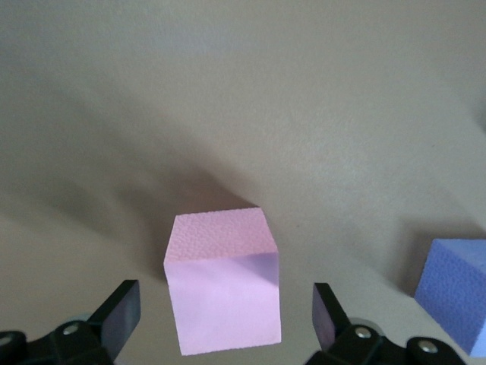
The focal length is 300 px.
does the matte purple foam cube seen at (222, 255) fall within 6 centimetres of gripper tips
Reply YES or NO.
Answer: YES
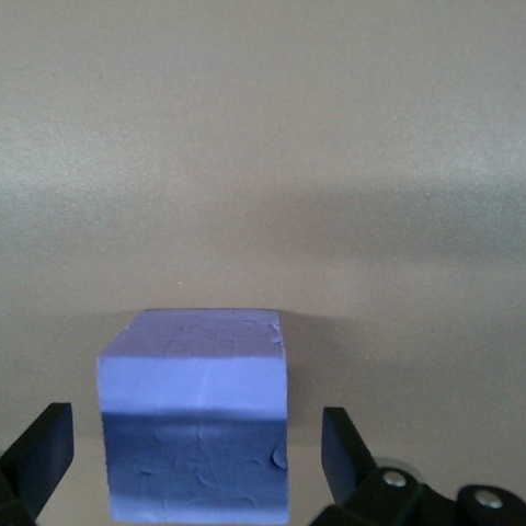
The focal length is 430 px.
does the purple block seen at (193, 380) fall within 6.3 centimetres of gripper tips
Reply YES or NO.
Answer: YES
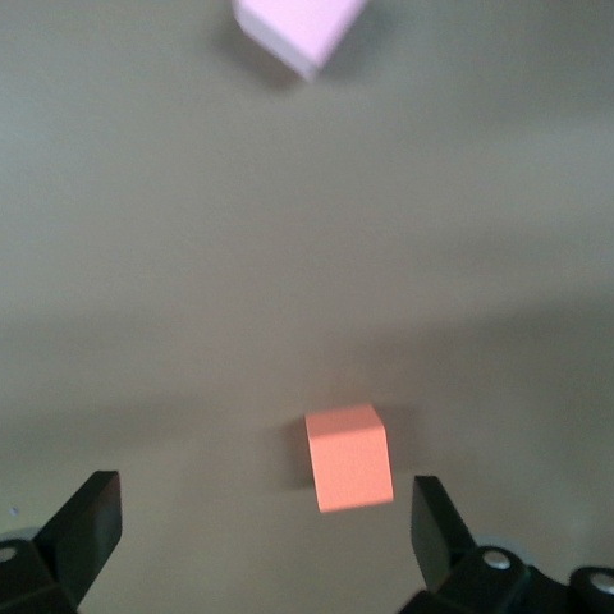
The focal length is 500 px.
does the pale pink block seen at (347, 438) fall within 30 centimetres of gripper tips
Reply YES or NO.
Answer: YES
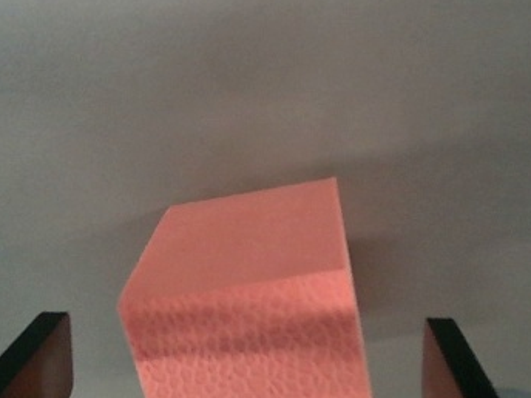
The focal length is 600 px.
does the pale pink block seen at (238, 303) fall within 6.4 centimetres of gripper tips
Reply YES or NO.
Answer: YES
